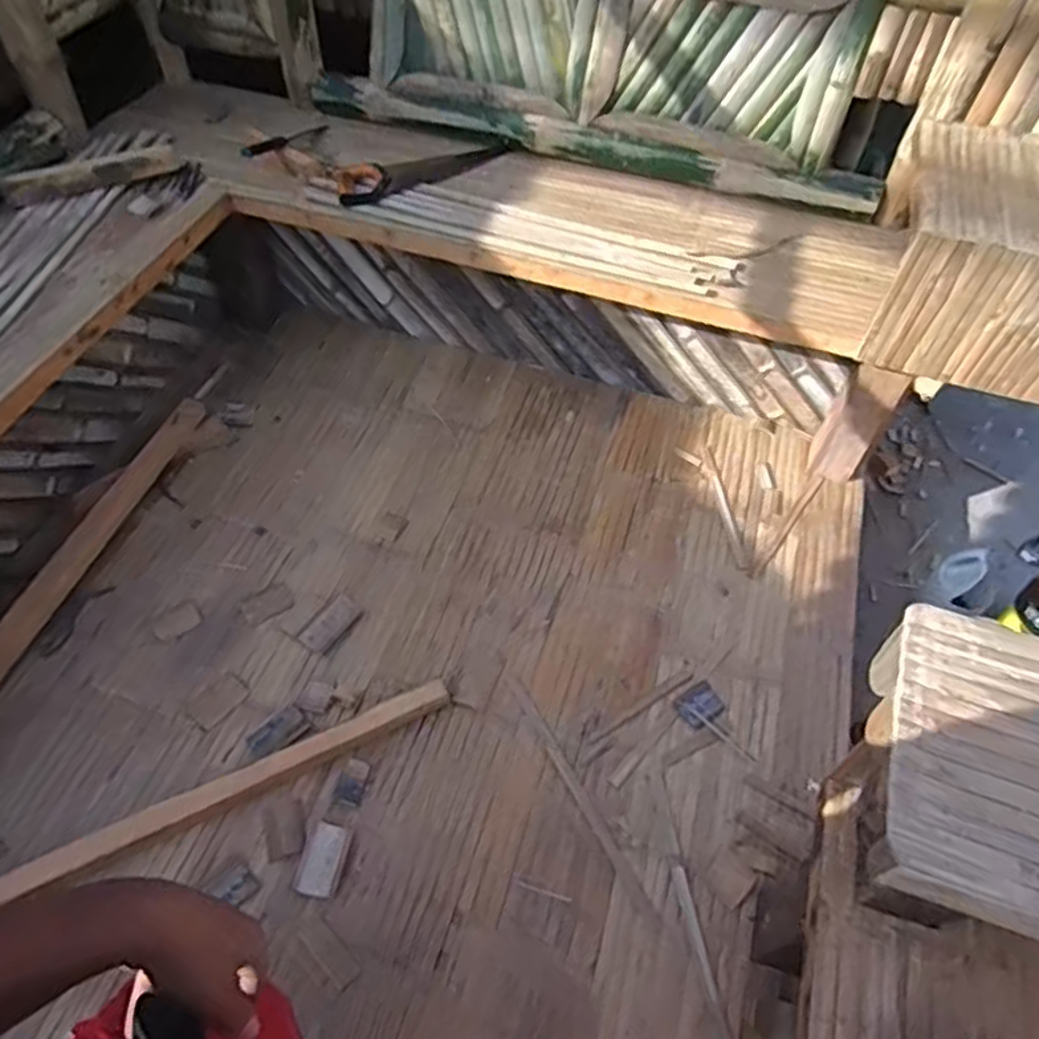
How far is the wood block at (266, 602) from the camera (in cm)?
163.8
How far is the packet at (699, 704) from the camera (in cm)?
152.7
